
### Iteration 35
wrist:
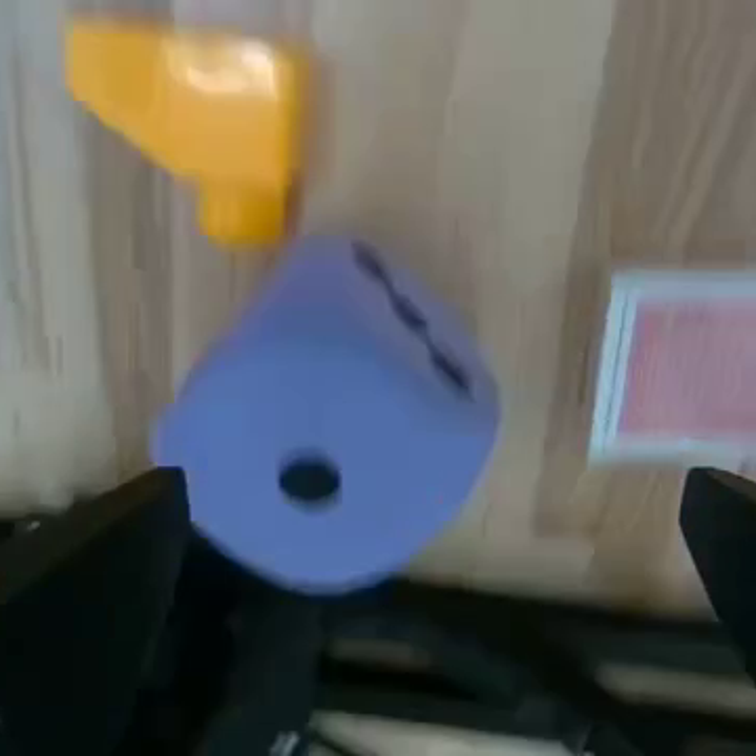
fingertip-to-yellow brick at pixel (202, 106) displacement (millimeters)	left: 59, up: 64, forward: 104

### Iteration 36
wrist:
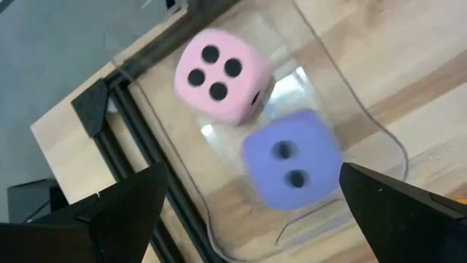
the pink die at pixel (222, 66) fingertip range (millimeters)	134

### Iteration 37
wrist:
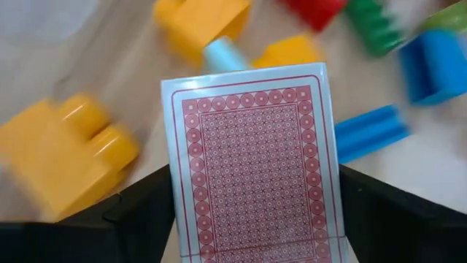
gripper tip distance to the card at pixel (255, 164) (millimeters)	22

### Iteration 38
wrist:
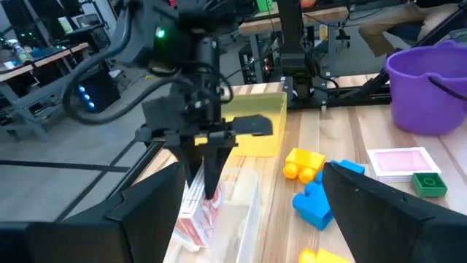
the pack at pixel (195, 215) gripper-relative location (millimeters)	left: 57, down: 127, forward: 129
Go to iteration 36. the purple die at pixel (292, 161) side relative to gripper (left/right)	right

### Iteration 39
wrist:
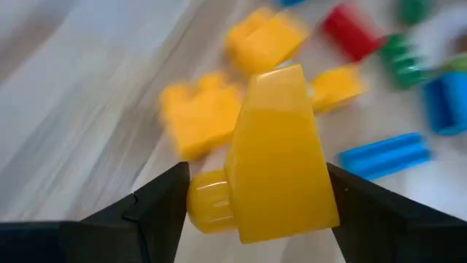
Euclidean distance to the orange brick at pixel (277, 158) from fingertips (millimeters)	27
